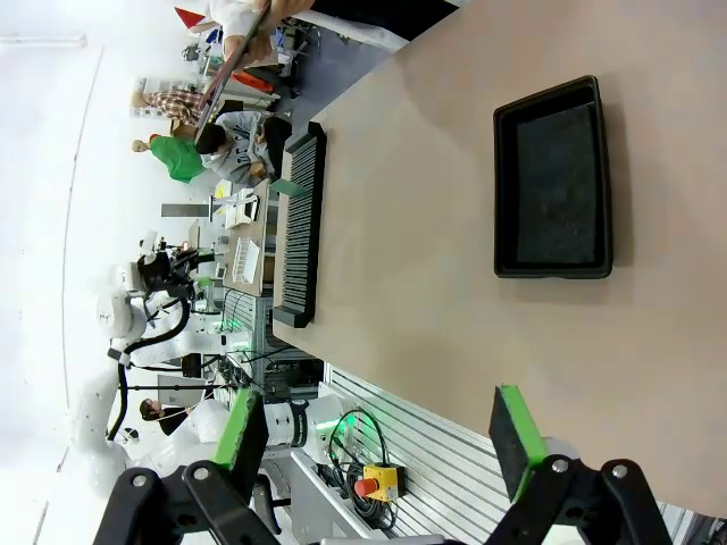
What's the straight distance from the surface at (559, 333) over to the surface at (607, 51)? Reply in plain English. Looks like 0.292 m.
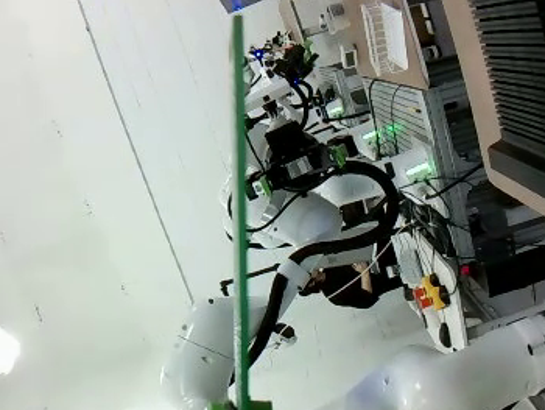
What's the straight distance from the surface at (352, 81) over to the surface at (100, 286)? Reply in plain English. Looks like 3.144 m.
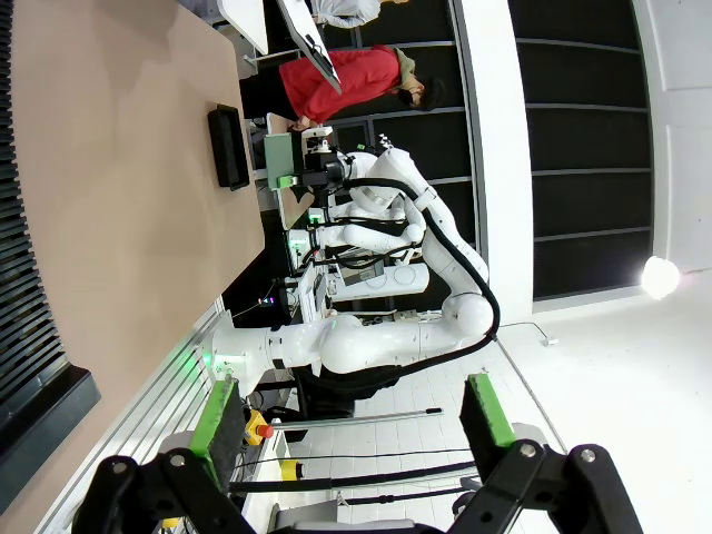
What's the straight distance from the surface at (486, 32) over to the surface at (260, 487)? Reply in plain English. Looks like 4.724 m.
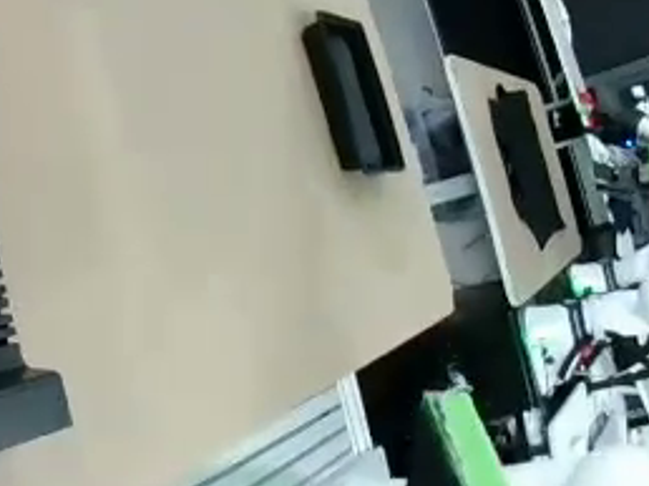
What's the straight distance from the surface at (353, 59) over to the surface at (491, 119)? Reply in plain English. Looks like 1.229 m.
